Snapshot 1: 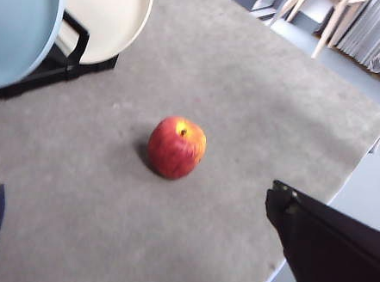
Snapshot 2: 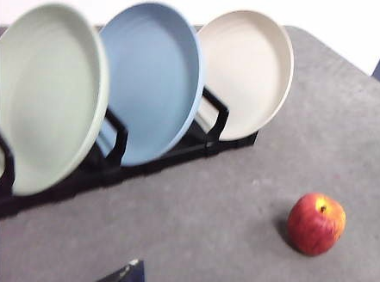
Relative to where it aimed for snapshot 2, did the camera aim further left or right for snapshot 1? right
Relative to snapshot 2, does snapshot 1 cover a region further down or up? down
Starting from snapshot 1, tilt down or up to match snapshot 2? up
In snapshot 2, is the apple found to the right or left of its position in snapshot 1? right
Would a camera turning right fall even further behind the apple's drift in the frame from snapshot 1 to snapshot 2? no
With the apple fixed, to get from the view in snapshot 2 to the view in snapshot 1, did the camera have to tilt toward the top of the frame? no
